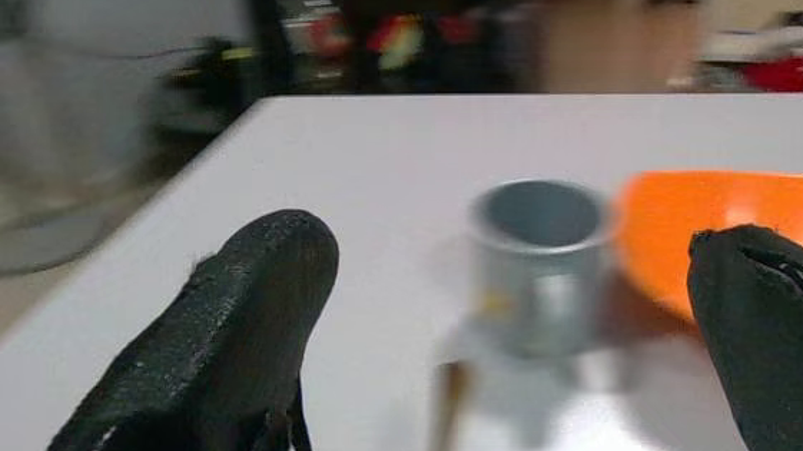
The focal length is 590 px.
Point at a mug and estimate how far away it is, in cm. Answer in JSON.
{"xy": [543, 259], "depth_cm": 37.0}
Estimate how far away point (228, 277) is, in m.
0.073
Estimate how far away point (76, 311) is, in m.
0.463
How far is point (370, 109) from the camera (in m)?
0.866
